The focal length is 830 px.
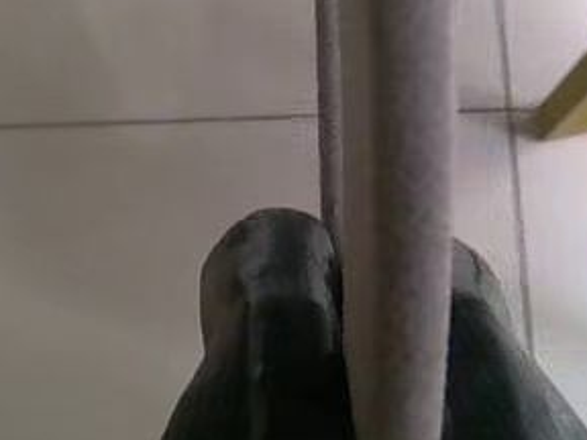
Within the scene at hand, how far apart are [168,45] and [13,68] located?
152 mm

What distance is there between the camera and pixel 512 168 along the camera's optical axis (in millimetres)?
684

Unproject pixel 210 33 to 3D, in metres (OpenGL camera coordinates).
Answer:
(-0.080, 0.178, -0.772)

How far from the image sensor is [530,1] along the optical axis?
73.5 centimetres

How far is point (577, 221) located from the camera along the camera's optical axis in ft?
2.182

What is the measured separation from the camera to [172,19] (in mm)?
778

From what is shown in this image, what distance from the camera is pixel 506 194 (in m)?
0.678

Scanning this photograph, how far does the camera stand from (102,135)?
0.757 m

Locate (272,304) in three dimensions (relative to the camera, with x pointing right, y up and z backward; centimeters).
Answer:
(-0.2, -0.7, -7.3)

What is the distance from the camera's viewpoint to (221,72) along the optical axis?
762 mm

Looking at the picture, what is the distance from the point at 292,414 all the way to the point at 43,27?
0.788 m

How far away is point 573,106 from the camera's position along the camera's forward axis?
2.066ft

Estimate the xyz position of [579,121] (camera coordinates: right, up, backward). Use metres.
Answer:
(0.230, 0.080, -0.665)

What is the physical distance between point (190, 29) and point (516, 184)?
33.4 cm

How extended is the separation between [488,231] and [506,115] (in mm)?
106

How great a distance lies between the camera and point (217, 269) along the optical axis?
0.295 feet
